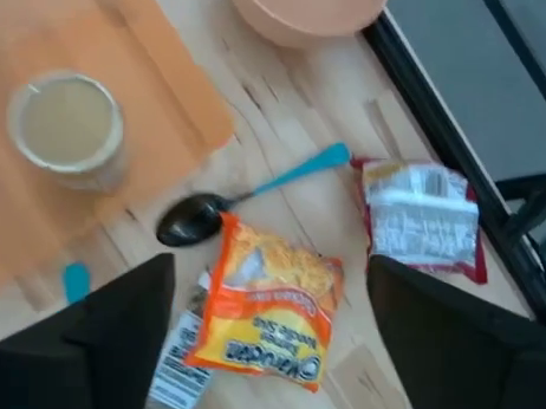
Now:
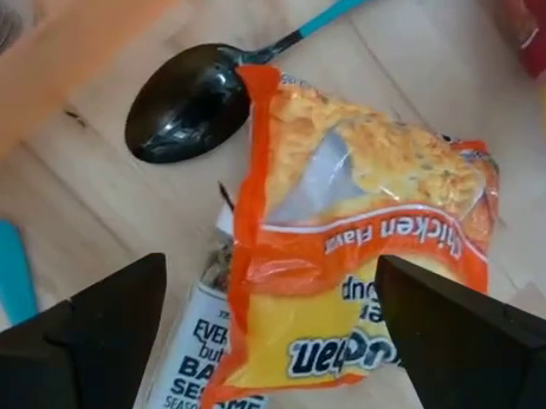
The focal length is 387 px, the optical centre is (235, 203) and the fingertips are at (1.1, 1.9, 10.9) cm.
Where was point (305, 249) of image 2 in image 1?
[239, 298]
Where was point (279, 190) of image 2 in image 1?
[230, 270]
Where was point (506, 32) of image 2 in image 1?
[358, 207]
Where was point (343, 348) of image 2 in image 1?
[251, 352]
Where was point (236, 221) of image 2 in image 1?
[211, 281]
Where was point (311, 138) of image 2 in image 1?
[248, 250]
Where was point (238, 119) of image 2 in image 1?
[215, 231]
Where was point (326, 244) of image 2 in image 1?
[249, 297]
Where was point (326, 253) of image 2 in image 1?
[248, 302]
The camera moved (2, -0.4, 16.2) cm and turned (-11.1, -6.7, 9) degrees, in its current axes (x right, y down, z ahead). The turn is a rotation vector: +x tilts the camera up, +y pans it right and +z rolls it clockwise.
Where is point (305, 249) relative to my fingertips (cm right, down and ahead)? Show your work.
Match in image 1: (239, 298)
Lens distortion: small
With the camera's turn undone = (239, 298) rotated by (11.1, 6.7, -9) degrees = (293, 217)
Shift in y = 217 - 249 = -32 px
Pixels from centre = 217 - 203 = 14 px
Depth = (focal length × move down - pixels from centre × move ahead) / shift = (387 × (-0.4) - 14 × 16.2) / (-32) = (-154.8 - 226.8) / (-32) = -381.6 / (-32) = 11.9 cm
Right of the camera = (x - centre x) × depth / focal length = (305 - 235) × 11.9 / 387 = 2.2 cm
Down from the camera = (y - centre y) × depth / focal length = (249 - 203) × 11.9 / 387 = 1.4 cm
From the fingertips = (right, down, depth) - fingertips = (2.2, 1.4, 11.9) - (1.1, 1.9, 10.9) = (1.1, -0.5, 1.0) cm
Between the fingers? maybe
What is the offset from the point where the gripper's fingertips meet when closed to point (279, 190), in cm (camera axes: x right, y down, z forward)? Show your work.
Match in image 1: (230, 270)
Lens distortion: small
With the camera's turn undone = (230, 270) rotated by (11.1, 6.7, -9) degrees = (280, 191)
Shift in x = 280 - 279 = 1 px, too small to triangulate
Depth by eye ≈ 12.4 cm
Right of the camera = (x - centre x) × depth / focal length = (279 - 235) × 12.4 / 387 = 1.4 cm
Down from the camera = (y - centre y) × depth / focal length = (190 - 203) × 12.4 / 387 = -0.4 cm
From the fingertips = (right, down, depth) - fingertips = (1.4, -0.4, 12.4) - (1.1, 1.9, 10.9) = (0.3, -2.3, 1.5) cm
Between the fingers? no
